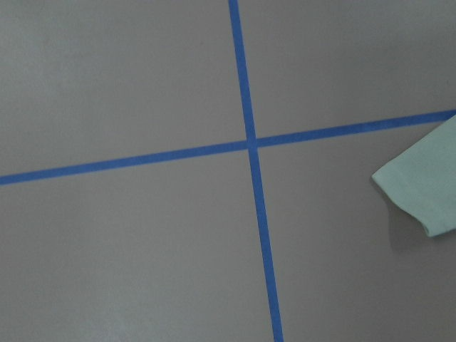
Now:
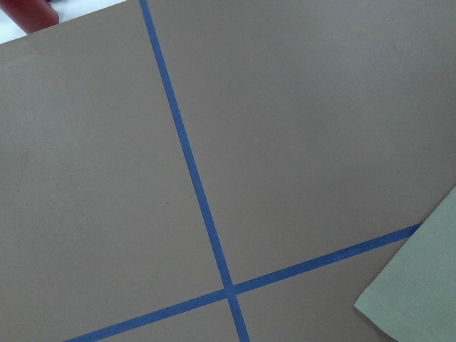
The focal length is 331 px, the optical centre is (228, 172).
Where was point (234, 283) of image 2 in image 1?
[257, 137]
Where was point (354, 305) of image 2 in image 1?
[372, 176]
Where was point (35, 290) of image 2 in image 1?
[59, 112]
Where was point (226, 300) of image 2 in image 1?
[246, 151]
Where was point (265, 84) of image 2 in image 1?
out of view
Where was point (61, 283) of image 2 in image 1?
[86, 109]
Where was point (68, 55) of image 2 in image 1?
out of view
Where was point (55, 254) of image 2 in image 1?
[81, 80]
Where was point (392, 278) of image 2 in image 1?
[418, 156]
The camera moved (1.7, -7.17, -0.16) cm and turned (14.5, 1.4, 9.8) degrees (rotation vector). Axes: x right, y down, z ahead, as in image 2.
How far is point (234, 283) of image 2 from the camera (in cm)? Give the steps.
Same point in image 1: (257, 137)
Lens distortion: small
Without the rotation = (257, 137) rotated by (-14.5, -1.4, -9.8) degrees = (250, 217)
Disparity in y = 217 - 283 = -66 px
Pixels from centre = 217 - 172 = 45 px
Depth = (focal length * move down - pixels from centre * move ahead) / disparity = (331 * (-7.17) - 45 * (-0.16)) / (-66) = (-2373.27 - (-7.2)) / (-66) = -2366.07 / (-66) = 35.8 cm
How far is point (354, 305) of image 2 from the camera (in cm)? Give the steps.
Same point in image 1: (372, 176)
Lens distortion: small
Without the rotation = (372, 176) rotated by (-14.5, -1.4, -9.8) degrees = (372, 236)
Disparity in y = 236 - 305 = -69 px
Pixels from centre = 236 - 172 = 64 px
Depth = (focal length * move down - pixels from centre * move ahead) / disparity = (331 * (-7.17) - 64 * (-0.16)) / (-69) = (-2373.27 - (-10.24)) / (-69) = -2363.03 / (-69) = 34.2 cm
